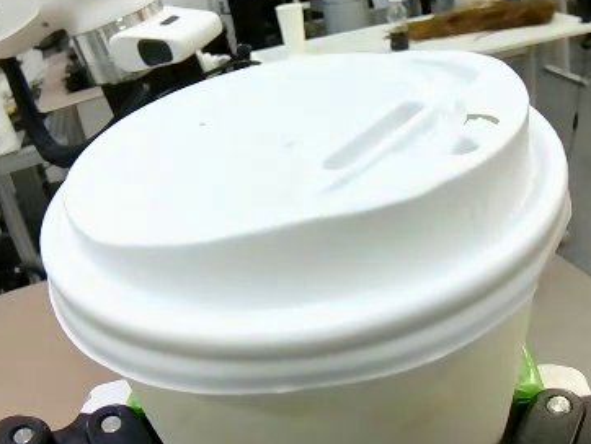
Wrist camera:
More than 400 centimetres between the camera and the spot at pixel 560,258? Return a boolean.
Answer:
False
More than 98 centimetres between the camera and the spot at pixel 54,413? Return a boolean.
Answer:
False
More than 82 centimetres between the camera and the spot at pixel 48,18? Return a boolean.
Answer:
False
